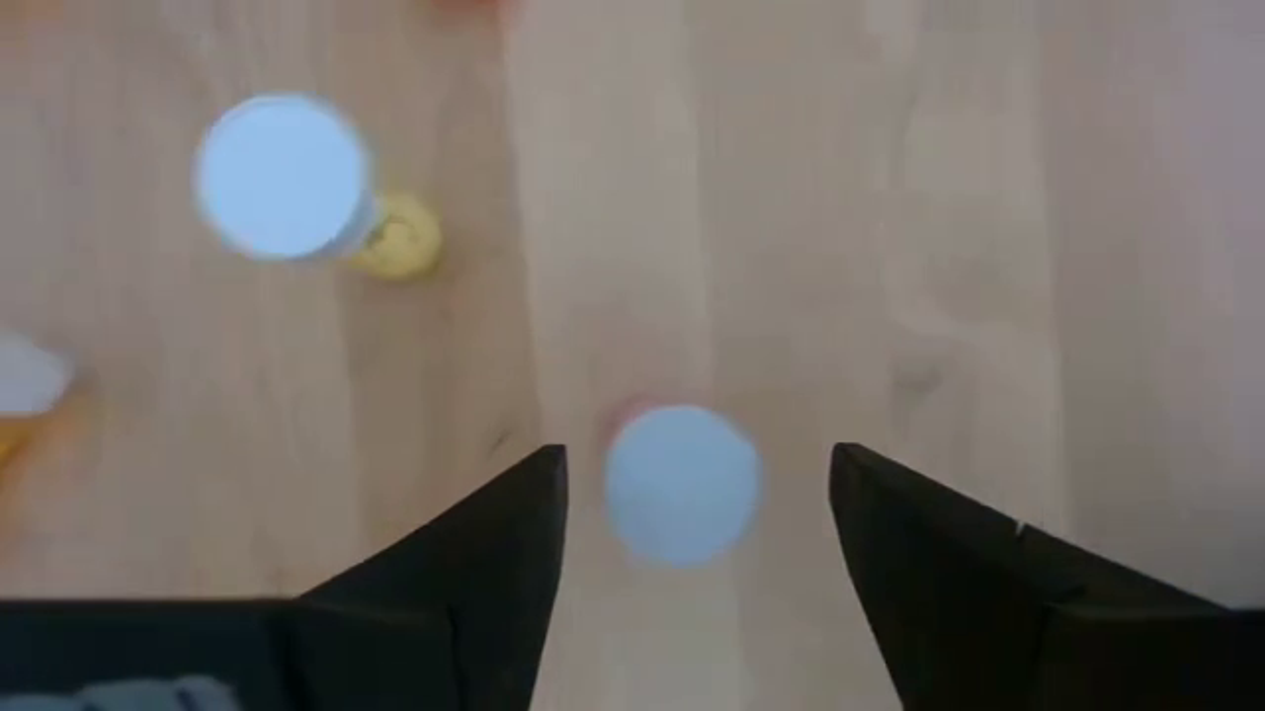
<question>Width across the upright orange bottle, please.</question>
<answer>0.027m.</answer>
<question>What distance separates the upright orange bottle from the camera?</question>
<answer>0.101m.</answer>
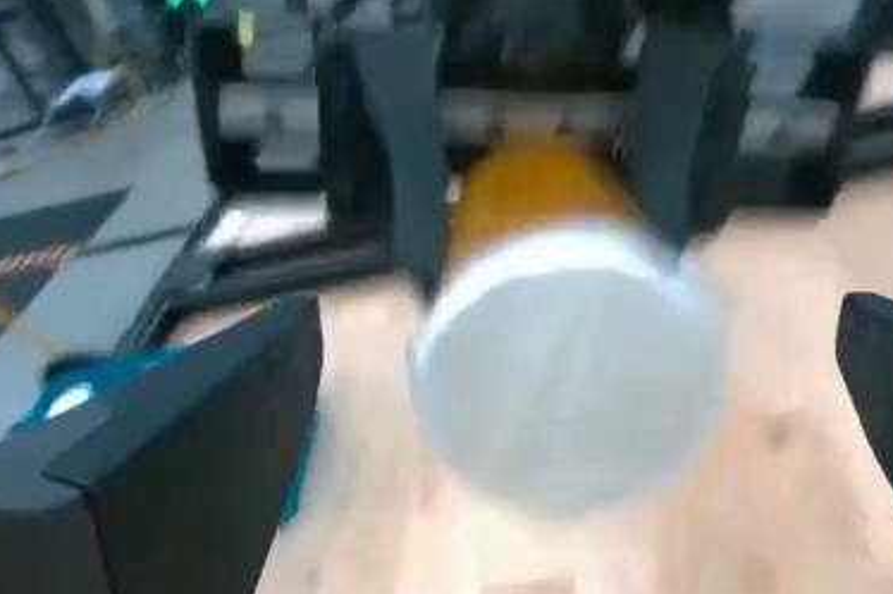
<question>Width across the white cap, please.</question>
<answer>0.045m.</answer>
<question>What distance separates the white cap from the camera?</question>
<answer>0.108m.</answer>
